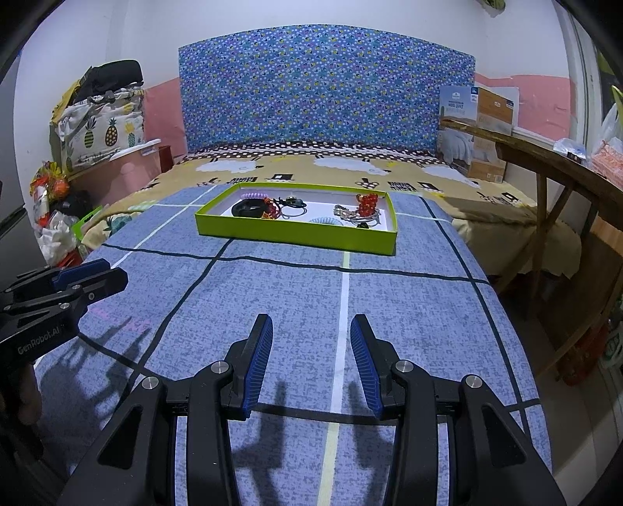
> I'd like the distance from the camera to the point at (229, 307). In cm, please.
About 21.0 cm
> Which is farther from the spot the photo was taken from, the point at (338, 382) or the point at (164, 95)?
The point at (164, 95)
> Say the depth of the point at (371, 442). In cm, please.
About 11.3 cm
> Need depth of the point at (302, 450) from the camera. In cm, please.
About 11.0 cm
